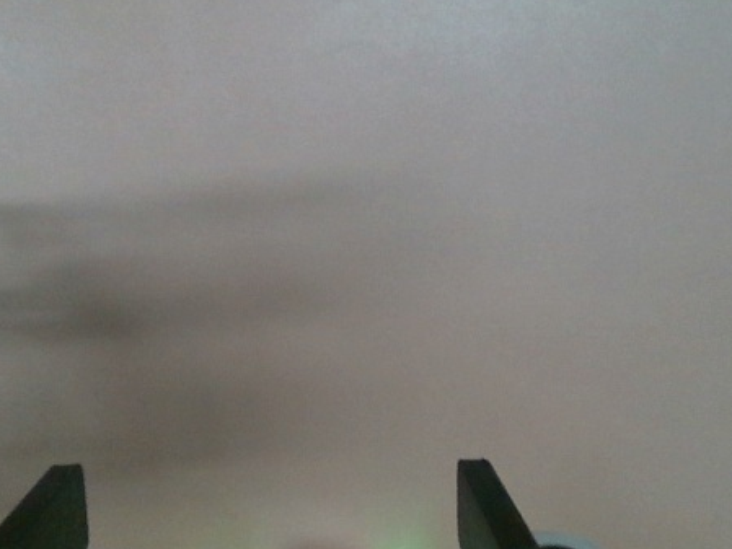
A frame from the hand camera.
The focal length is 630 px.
Is the point at column 181, row 250 in excess of 100 cm from the lens? True or false? false
Which is closer to where the photo was taken from, the point at column 533, row 439 or the point at column 100, row 166? point at column 100, row 166
Can you tell how far the point at column 352, row 315 is from the camera? Measure in cm. Just the number. 65.1
Find out if the point at column 235, row 279 is farther than 130 cm from the camera
True or false? false
Length of the straight line joining the point at column 100, row 166 and the point at column 235, row 279? Measure in cm. Just the number. 17.4
I'm wondering how far the point at column 352, row 315 is from the point at column 533, row 439. Measure in cm. Just the number. 23.8
